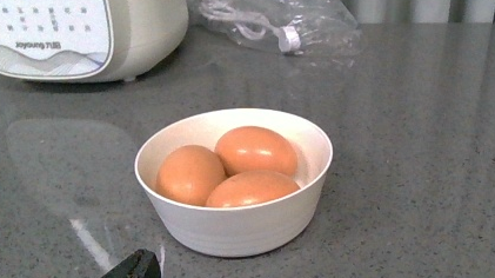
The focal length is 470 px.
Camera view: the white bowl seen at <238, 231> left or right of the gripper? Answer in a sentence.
Measured against the claw, the white bowl lies left.

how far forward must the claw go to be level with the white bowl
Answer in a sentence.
In the pointing direction, the distance still to close between the jaws and the white bowl is 118 mm.

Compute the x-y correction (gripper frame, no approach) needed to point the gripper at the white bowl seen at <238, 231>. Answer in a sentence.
To line the gripper up with the white bowl seen at <238, 231> in its own frame, it should move 43 mm left and 87 mm down.

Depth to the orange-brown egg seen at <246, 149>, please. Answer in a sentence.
The z-distance from the camera to the orange-brown egg seen at <246, 149> is 302 mm.

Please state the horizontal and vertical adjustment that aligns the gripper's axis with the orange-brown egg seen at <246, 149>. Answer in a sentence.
The alignment correction needed for the orange-brown egg seen at <246, 149> in the end effector's frame is 45 mm left and 77 mm down.

